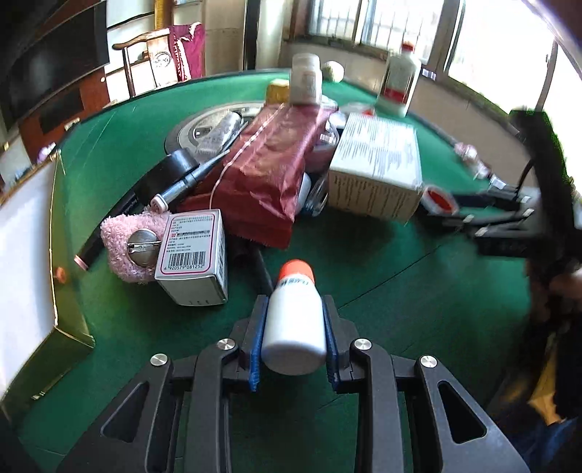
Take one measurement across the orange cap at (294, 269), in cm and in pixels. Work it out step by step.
Real span ≈ 1.9 cm
Endpoints: (280, 269), (312, 271)
Span in pixels = √((312 − 280)² + (271 − 269)²) = 32 px
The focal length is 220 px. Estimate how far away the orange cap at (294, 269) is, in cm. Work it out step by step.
Depth = focal length × real span / span in pixels = 220 × 1.9 / 32 = 13.1 cm
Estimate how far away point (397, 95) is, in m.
0.344
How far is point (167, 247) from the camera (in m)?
0.106
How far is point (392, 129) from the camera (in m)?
0.176
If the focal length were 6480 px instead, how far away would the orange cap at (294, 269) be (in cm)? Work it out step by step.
Depth = focal length × real span / span in pixels = 6480 × 1.9 / 32 = 384.8 cm
